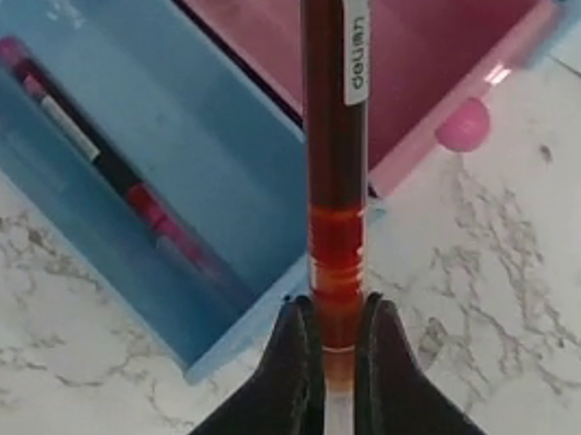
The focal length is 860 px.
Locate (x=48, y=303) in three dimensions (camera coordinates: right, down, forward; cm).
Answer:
(-9.1, 3.3, 33.1)

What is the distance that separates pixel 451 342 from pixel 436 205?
0.051 meters

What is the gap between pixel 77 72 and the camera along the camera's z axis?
1.081 feet

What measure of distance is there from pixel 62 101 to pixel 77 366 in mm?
99

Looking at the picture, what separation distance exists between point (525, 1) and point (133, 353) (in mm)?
189

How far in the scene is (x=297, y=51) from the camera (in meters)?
0.321

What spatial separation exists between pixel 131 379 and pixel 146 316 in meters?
0.087

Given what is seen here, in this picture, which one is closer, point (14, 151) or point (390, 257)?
point (14, 151)

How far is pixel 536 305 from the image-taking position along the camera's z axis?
309mm

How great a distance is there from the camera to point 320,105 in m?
0.124

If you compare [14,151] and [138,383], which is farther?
[138,383]

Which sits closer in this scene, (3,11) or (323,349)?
(323,349)

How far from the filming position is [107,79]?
328mm

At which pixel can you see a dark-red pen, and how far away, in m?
(336, 18), 0.117 m

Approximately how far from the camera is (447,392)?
0.311 metres

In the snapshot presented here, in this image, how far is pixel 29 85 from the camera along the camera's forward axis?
323 mm

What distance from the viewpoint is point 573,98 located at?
12.26 inches

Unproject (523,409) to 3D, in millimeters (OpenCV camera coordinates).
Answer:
(85, 71, 307)
